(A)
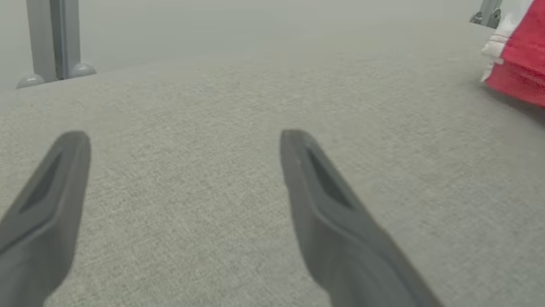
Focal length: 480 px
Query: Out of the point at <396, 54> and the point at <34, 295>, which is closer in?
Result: the point at <34, 295>
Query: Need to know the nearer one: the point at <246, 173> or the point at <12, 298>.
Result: the point at <12, 298>
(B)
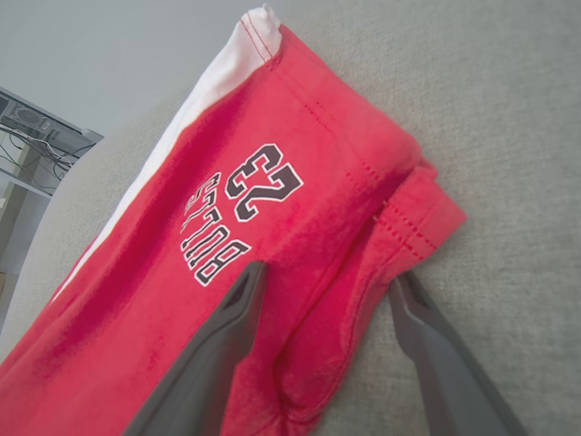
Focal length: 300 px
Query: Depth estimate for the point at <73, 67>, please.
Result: 69.4 centimetres
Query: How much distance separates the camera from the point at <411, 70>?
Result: 14.5 centimetres
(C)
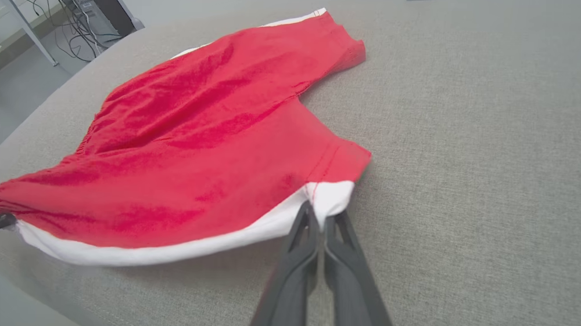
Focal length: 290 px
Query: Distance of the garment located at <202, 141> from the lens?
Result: 25.8 centimetres
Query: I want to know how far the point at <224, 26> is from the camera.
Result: 47.4 centimetres
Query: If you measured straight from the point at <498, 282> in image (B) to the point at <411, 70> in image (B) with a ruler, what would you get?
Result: 11.1 centimetres
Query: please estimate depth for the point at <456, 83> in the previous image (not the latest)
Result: 12.9 centimetres
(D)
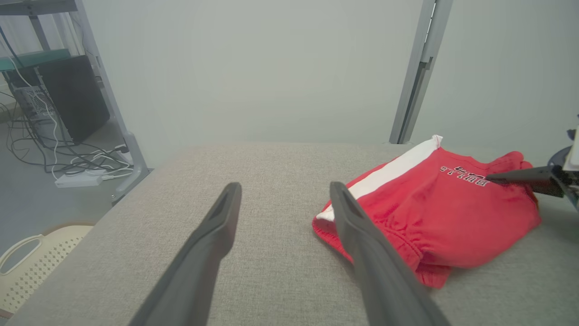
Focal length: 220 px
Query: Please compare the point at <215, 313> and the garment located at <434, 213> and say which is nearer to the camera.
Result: the point at <215, 313>
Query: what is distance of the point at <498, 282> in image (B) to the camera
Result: 9.1 centimetres
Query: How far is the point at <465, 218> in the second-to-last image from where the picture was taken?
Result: 18.2 centimetres
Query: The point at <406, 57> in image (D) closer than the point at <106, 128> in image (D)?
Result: yes
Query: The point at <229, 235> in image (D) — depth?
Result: 7.8 centimetres
